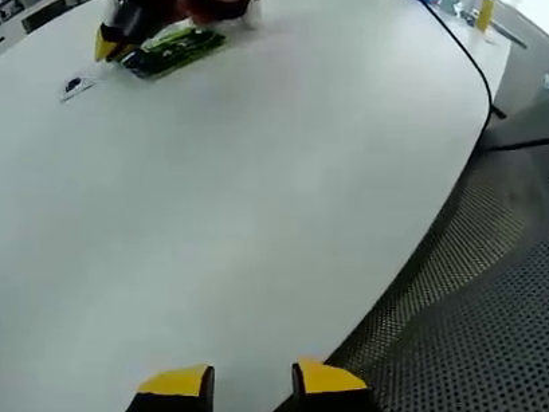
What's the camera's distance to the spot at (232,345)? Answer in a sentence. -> In this image, the depth of the spot at (232,345) is roughly 12.8 centimeters.
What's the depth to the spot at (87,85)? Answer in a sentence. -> Measured from the camera, the spot at (87,85) is 26.4 centimeters away.
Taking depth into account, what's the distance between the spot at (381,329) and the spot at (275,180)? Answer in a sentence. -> The spot at (275,180) lies at a distance from the spot at (381,329) of about 11.4 centimeters.
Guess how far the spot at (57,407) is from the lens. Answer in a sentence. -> Along the camera's viewing axis, the spot at (57,407) is 9.4 centimeters out.
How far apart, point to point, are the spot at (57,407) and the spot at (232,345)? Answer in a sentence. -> distance from the spot at (57,407) to the spot at (232,345) is roughly 11.6 centimeters
